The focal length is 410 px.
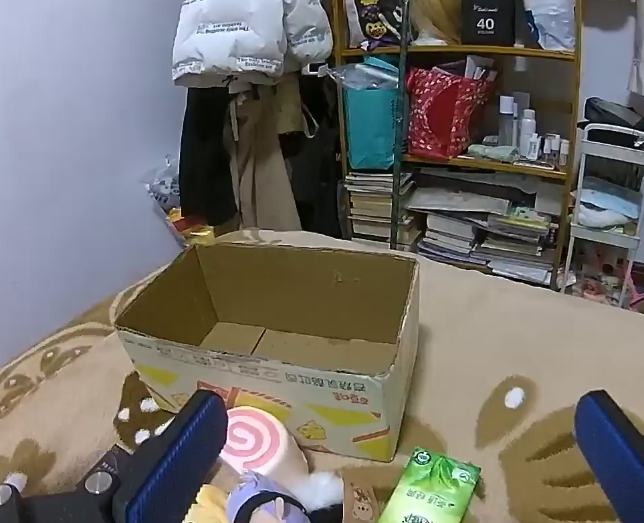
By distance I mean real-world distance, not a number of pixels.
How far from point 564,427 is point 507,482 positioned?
0.081m

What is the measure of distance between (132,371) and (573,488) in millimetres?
463

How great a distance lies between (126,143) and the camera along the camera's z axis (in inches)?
50.11

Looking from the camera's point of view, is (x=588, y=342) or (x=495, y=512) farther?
(x=588, y=342)

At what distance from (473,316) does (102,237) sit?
1.258 m

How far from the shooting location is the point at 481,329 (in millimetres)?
441

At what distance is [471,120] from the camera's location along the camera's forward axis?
1058 mm

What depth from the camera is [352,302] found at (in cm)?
41.0

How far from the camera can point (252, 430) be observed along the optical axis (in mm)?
290

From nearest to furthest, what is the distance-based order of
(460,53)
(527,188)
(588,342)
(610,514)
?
(610,514), (588,342), (460,53), (527,188)

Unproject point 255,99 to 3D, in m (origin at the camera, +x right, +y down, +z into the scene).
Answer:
(-0.218, -0.492, 1.194)

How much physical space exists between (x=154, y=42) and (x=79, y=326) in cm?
111.6

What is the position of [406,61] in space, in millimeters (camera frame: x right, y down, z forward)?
(213, -556, 1028)

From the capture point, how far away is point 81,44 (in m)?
1.046

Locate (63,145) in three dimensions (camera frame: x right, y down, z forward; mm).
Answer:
(-851, -366, 1105)

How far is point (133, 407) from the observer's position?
386 mm

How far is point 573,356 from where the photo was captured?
376mm

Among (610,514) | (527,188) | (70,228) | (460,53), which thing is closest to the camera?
(610,514)

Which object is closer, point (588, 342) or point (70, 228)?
point (588, 342)

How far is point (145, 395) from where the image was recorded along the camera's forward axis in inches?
15.54

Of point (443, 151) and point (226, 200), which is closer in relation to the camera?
point (443, 151)

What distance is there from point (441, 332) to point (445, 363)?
5.4 cm

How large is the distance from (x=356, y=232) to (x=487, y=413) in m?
1.040
